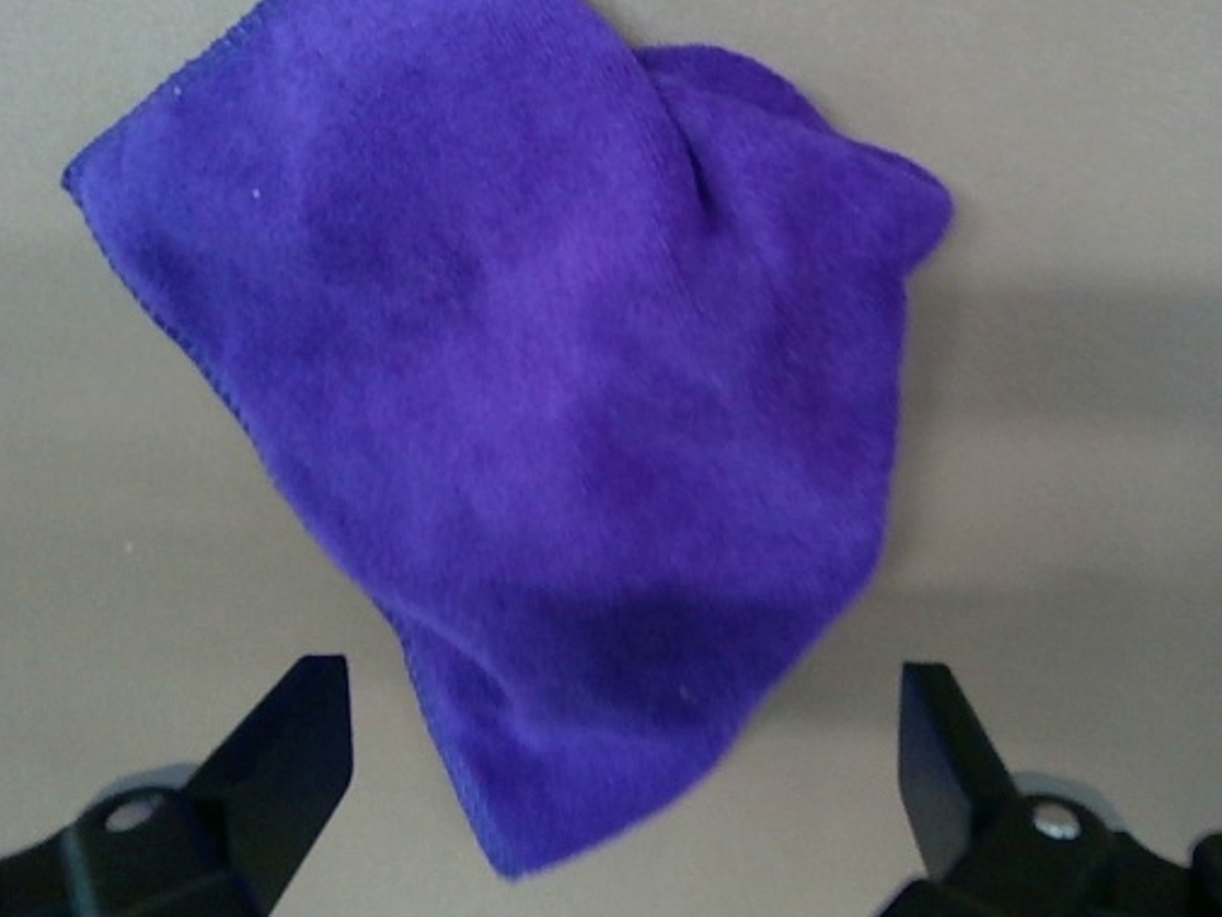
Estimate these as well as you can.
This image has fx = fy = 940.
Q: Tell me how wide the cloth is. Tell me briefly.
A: roughly 181 mm
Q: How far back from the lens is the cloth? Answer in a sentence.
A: It's about 184 mm away.
